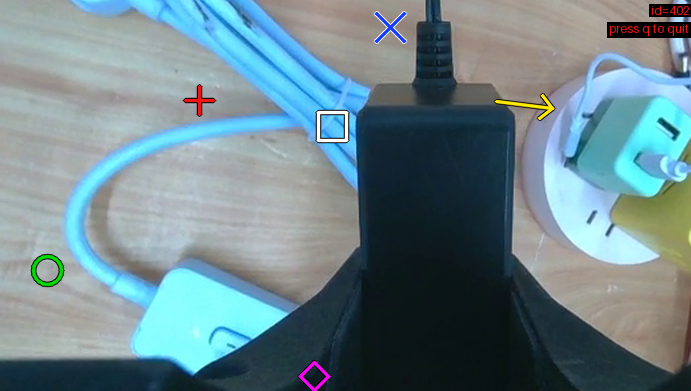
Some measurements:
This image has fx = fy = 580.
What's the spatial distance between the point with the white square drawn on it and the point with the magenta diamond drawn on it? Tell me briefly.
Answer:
Straight line: 18.4 cm.
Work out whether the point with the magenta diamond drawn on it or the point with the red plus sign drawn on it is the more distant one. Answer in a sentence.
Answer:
Probably the point with the red plus sign drawn on it.
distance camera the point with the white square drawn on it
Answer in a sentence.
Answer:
It's 25.3 cm away.
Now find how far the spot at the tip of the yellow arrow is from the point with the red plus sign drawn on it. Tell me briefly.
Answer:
Straight line: 16.9 cm.
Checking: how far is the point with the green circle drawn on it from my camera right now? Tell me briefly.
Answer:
28.2 cm.
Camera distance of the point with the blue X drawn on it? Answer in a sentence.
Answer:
That's 28.2 cm.
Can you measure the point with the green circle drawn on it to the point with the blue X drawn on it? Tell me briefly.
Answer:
Roughly 19.2 cm.
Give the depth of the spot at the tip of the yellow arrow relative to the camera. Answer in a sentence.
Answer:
Its depth is about 27.5 cm.
